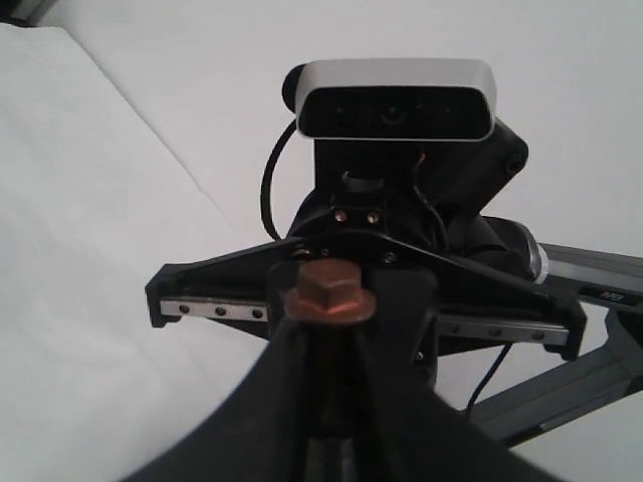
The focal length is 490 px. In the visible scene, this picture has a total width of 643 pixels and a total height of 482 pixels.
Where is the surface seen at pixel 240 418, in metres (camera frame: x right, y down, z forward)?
(-0.012, 0.030, 0.074)

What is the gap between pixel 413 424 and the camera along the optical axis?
7.2cm

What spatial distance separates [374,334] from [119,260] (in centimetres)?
47.5

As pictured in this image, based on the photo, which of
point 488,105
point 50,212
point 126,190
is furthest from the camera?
point 126,190

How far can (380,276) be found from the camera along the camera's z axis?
16.6 centimetres

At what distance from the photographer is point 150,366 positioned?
1.525 feet

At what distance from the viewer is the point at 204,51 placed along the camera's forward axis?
720 mm

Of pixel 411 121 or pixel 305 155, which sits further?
pixel 305 155

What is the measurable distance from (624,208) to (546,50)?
241 mm

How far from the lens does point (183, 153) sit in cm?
76.9

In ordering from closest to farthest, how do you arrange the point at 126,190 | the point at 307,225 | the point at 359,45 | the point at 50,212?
the point at 307,225 < the point at 50,212 < the point at 126,190 < the point at 359,45

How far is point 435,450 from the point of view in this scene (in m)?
0.065

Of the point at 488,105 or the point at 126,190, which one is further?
the point at 126,190

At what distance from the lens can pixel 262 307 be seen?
7.04 inches

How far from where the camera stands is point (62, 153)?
0.558m

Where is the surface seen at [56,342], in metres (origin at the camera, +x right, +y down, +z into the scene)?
(-0.213, 0.099, 0.401)

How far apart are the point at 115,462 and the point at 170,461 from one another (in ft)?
1.233

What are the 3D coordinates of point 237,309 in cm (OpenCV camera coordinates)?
(-3.1, 3.3, 18.0)

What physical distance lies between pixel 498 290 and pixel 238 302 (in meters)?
0.093

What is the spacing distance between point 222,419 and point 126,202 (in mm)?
570

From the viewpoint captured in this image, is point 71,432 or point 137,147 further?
point 137,147

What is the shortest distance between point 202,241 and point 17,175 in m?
0.249

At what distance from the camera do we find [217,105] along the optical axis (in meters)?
0.739
